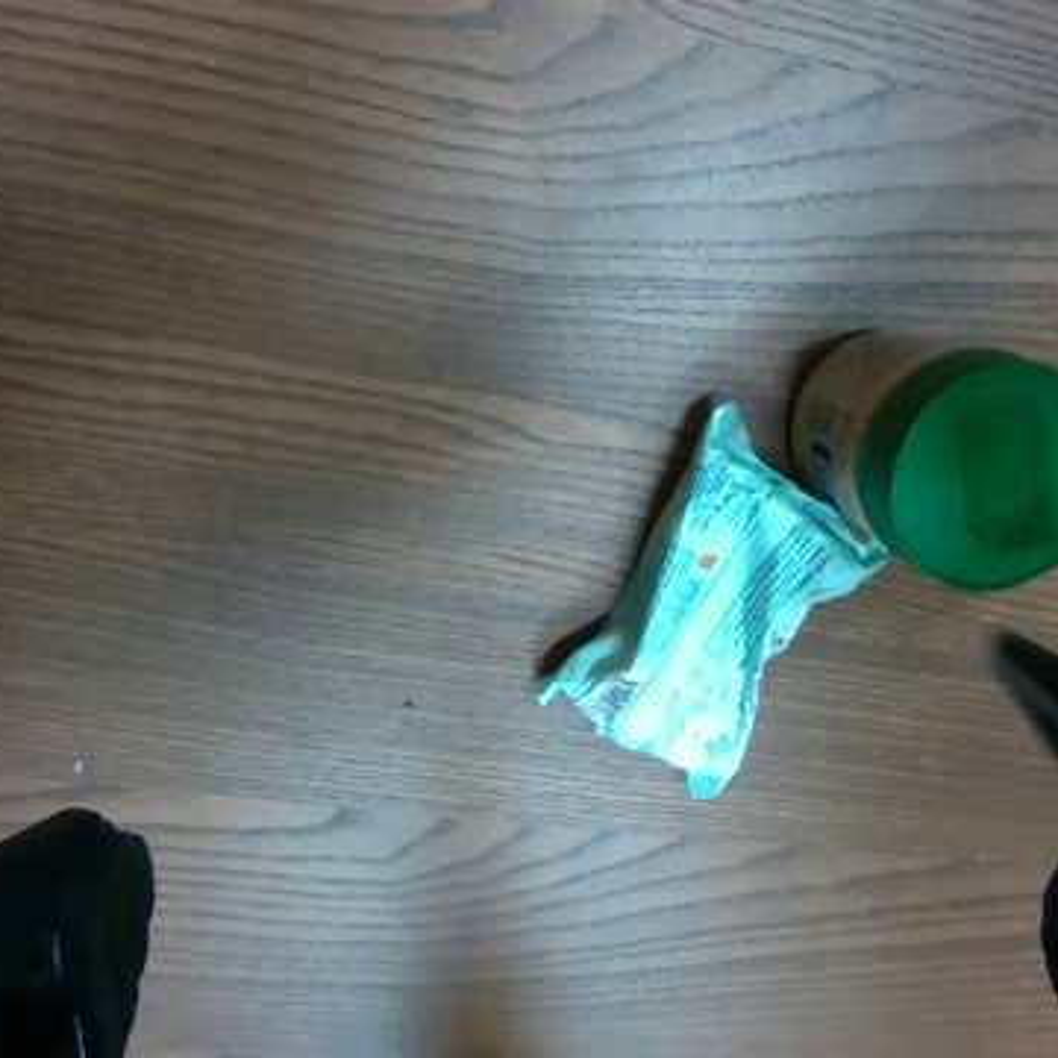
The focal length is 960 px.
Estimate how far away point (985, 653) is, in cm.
37.3
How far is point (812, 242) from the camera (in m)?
0.317
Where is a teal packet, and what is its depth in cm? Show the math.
Location: (756, 553)
Edges: (638, 751), (798, 488)
Size in the image = sqrt((798 - 638)**2 + (751 - 488)**2) = 308 px
Real size ~ 10.9 cm
Distance = focal length * real size / size in the image = 960 * 10.9 / 308 = 34.0 cm
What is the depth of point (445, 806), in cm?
36.2
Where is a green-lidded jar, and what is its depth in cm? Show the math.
Location: (953, 451)
Edges: (899, 552), (1001, 350)
Size in the image = sqrt((1001 - 899)**2 + (552 - 350)**2) = 226 px
Real size ~ 6.0 cm
Distance = focal length * real size / size in the image = 960 * 6.0 / 226 = 25.5 cm
